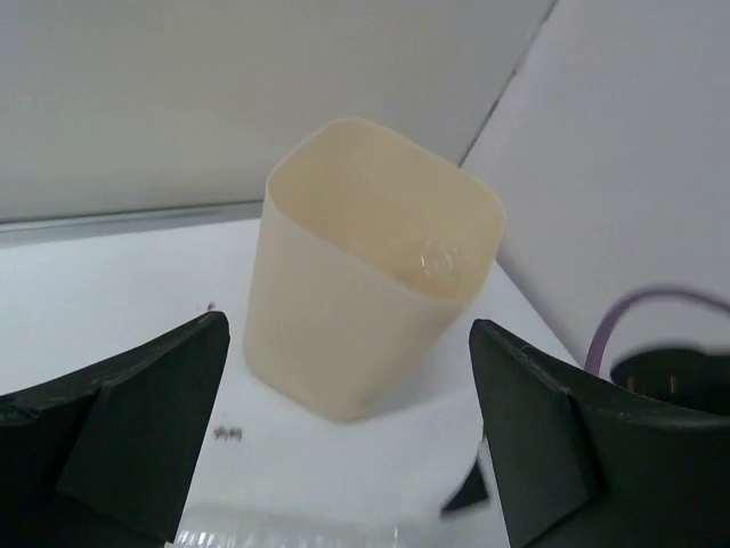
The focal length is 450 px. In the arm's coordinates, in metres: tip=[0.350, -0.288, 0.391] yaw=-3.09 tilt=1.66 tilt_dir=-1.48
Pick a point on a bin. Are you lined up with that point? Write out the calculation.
Bin: at (365, 287)
Spot straight below the gripper: below the picture
Error right in the picture ≈ 0.050 m
Error up in the picture ≈ 0.148 m
Picture right, in the arm's axes = (cos(yaw), sin(yaw)) = (cos(-3.09), sin(-3.09)) = (-0.999, -0.052)
Picture up, in the arm's axes = (-sin(yaw), cos(yaw)) = (0.052, -0.999)
Move = error right × picture right + error up × picture up = 0.050 × (-0.999, -0.052) + 0.148 × (0.052, -0.999) = (-0.042, -0.150) m
Target = tip + move = (0.350, -0.288) + (-0.042, -0.150) = (0.308, -0.438) m
Length of the move = √((-0.042)² + (-0.150)²) = 0.156 m
Lined up (within 0.02 m)? 0.156 ≥ 0.02, so no
